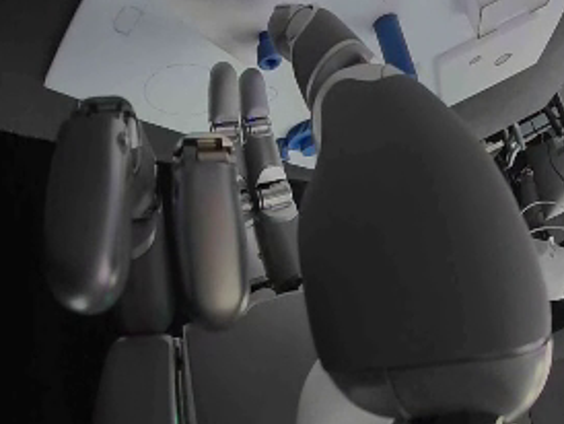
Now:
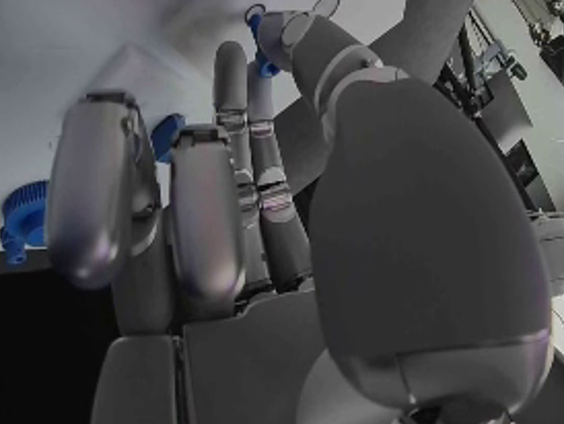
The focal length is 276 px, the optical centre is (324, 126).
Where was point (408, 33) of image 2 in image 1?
[536, 71]
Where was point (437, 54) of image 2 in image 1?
[552, 84]
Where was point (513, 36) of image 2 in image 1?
out of view
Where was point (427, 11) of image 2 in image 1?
[552, 58]
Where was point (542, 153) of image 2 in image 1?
out of view
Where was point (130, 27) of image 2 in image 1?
[429, 54]
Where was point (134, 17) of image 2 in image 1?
[433, 50]
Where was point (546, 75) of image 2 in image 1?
out of view
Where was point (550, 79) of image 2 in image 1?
out of view
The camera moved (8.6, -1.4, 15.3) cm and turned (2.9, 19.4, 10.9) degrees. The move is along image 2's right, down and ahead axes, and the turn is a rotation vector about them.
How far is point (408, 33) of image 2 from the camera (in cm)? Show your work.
Same point in image 1: (536, 71)
Lens distortion: too large to triangulate
Estimated depth ~ 31.6 cm
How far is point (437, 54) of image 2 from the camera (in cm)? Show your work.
Same point in image 1: (552, 84)
Lens distortion: too large to triangulate
Estimated depth ~ 47.0 cm
